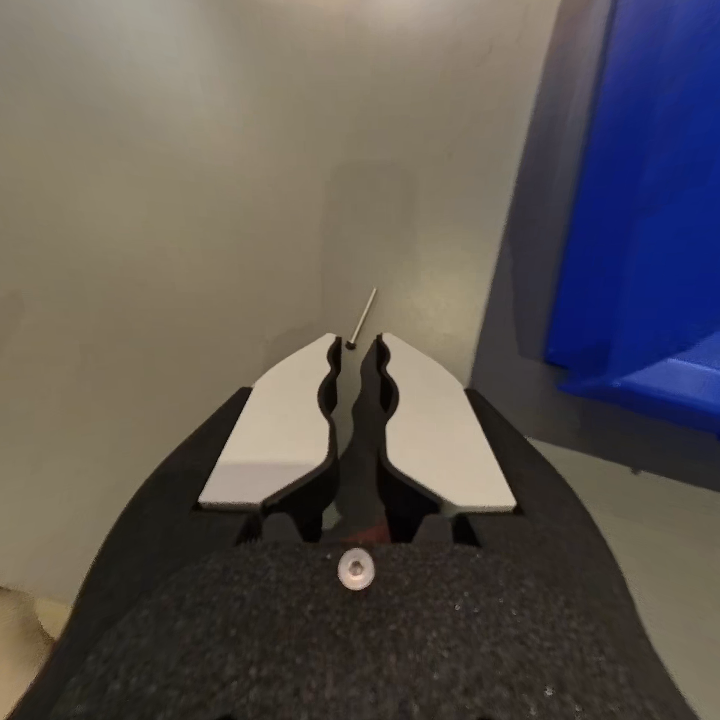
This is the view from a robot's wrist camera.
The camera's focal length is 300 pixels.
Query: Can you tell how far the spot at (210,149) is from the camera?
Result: around 16.2cm
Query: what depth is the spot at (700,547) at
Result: around 13.0cm
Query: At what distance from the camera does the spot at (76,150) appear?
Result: around 16.2cm
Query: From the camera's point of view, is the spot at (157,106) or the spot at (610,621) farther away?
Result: the spot at (157,106)
